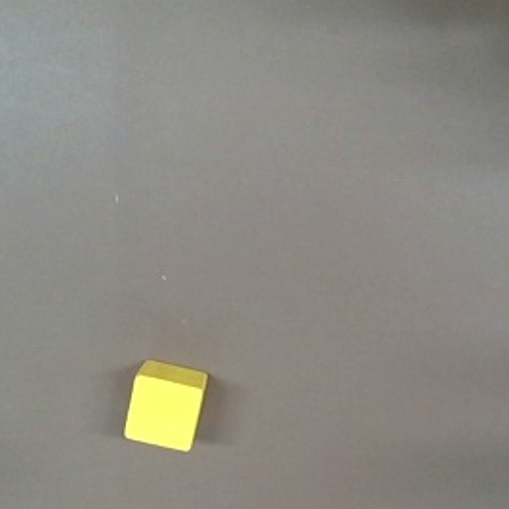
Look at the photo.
would the block at [166, 393] be more than 21 millimetres across
Write 1 for yes and 0 for no. Answer: 1
How much distance separates the camera from the block at [166, 393] in millimetres? Tell me briefly. Answer: It's about 532 millimetres away.
